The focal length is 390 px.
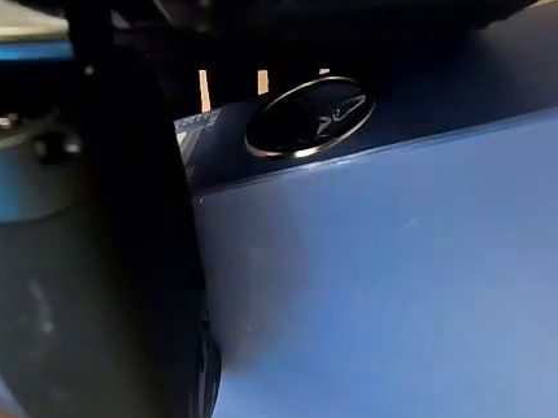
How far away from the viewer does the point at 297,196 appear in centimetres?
7.6

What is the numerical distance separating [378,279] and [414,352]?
0.023 meters

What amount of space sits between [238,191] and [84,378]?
0.040 meters

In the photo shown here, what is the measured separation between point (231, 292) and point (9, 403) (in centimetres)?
9.7

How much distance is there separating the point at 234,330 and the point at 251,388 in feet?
0.070

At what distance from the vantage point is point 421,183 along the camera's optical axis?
7.2 cm

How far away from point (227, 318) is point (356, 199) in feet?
0.145

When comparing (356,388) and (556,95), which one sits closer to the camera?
(556,95)

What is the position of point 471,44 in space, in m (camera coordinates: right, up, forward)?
(0.041, 0.035, 0.083)

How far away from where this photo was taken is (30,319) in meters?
0.057

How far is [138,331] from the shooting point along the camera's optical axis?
0.062m

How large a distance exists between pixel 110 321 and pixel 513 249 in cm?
7.3

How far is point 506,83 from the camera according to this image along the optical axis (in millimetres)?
72

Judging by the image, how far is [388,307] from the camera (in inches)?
3.44

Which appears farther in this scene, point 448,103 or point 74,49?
point 448,103

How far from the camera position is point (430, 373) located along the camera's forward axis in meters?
0.097

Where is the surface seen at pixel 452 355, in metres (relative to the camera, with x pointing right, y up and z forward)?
(0.040, -0.033, 0.093)

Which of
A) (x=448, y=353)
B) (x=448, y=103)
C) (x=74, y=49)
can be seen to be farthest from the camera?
(x=448, y=353)

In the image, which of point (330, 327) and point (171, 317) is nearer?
point (171, 317)

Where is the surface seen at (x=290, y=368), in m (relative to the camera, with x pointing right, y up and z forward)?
(0.003, -0.040, 0.101)

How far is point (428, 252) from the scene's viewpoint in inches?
3.12

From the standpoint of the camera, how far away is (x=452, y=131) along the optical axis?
0.067 m

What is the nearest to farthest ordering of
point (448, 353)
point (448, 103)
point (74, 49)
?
point (74, 49) < point (448, 103) < point (448, 353)
